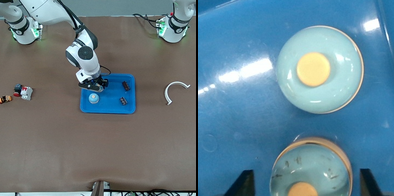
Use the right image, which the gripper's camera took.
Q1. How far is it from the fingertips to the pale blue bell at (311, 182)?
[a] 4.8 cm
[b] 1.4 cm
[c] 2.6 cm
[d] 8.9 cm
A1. c

